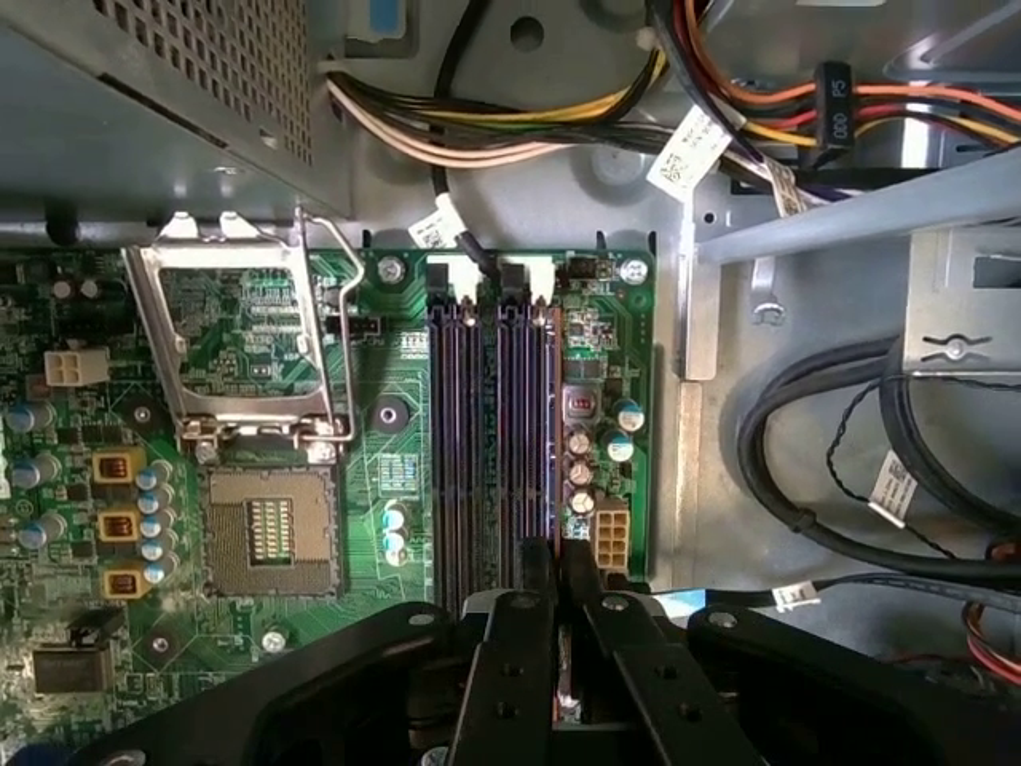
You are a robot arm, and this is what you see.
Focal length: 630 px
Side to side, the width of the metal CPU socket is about 4 cm.
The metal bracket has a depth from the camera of 11 cm.
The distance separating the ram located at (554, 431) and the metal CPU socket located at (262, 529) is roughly 10 cm.
